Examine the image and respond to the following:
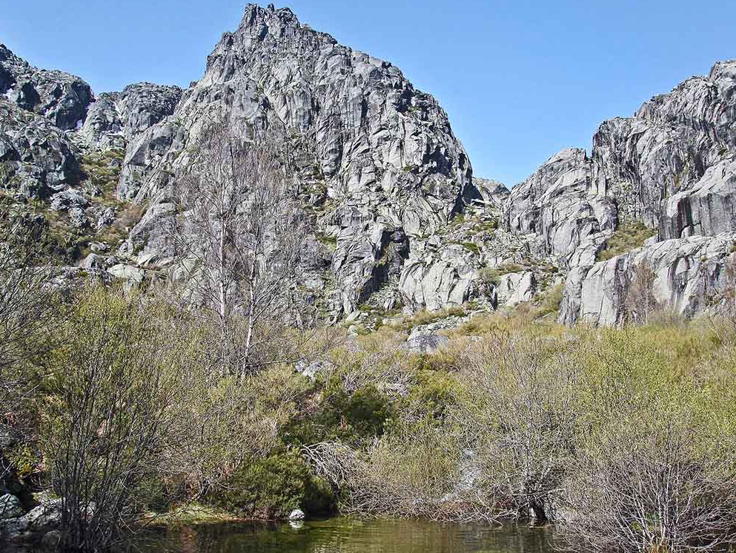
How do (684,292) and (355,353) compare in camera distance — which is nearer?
(355,353)

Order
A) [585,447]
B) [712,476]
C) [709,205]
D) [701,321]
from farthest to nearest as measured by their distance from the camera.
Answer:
[709,205]
[701,321]
[585,447]
[712,476]

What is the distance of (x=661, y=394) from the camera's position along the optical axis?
17.2 meters

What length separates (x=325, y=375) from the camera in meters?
28.4

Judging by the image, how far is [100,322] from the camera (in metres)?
13.2

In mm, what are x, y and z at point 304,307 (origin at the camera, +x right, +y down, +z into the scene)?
(-3561, 1748, 32699)

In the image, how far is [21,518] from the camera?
14.6 meters

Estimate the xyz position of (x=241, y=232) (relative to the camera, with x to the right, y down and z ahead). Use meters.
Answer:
(-5.93, -2.03, 27.45)

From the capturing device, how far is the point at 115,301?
19920mm

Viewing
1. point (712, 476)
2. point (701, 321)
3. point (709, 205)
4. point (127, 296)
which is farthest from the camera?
point (709, 205)

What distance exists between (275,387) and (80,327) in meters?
12.5

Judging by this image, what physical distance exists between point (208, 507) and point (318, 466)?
4.92 metres

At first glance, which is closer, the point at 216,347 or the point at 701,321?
the point at 216,347

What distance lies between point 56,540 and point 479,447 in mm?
13606

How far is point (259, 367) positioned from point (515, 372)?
1142 cm

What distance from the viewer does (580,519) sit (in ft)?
48.5

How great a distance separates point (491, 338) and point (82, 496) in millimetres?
31123

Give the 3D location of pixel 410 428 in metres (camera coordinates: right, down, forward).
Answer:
(1.84, 6.66, 25.58)

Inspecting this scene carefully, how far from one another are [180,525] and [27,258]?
9.82 metres

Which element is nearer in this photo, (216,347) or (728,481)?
(728,481)

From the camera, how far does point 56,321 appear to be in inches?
582

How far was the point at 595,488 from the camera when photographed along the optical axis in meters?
14.3

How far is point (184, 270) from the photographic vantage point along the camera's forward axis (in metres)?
29.1
